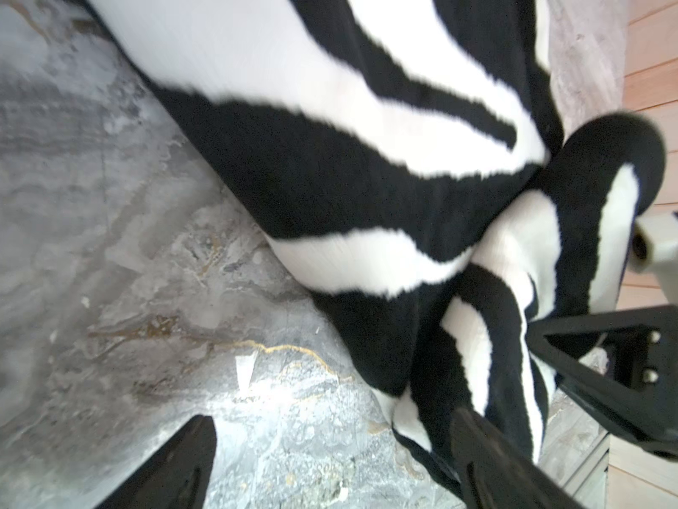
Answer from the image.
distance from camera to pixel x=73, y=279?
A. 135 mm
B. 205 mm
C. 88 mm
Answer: C
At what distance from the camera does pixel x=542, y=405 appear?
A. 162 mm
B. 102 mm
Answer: A
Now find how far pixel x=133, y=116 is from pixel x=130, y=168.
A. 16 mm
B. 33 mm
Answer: A
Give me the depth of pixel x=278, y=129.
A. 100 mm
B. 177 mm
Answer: A
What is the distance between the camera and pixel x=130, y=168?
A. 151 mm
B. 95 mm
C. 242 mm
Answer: B
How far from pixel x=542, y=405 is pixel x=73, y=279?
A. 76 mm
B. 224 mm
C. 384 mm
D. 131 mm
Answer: B
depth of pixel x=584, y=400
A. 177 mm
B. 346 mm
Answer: A
